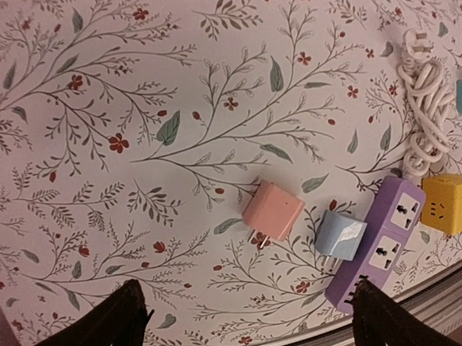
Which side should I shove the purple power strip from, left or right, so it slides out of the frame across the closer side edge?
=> left
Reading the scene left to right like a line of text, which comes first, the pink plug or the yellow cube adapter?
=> the pink plug
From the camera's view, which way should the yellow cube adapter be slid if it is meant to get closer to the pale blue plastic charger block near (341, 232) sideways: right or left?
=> left
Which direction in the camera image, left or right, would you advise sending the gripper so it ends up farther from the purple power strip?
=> left
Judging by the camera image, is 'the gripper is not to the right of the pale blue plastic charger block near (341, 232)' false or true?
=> true
